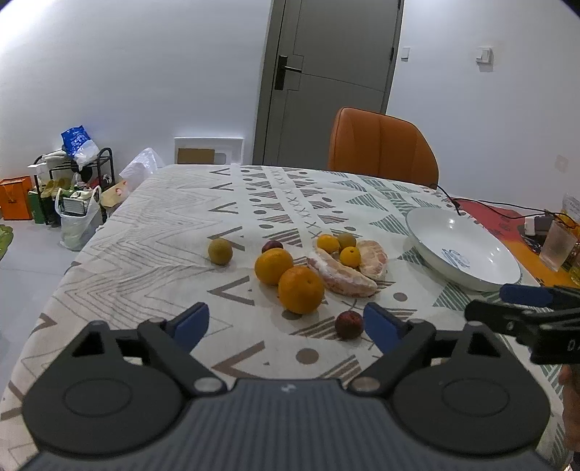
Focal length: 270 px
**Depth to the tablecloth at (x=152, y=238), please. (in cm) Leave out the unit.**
29.6

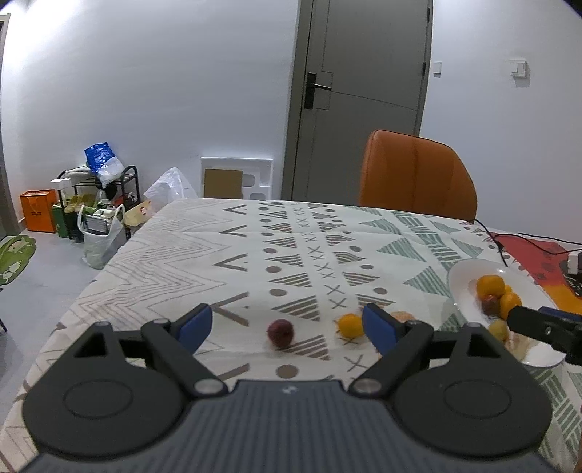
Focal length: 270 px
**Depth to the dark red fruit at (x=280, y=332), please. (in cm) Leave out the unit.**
22.6

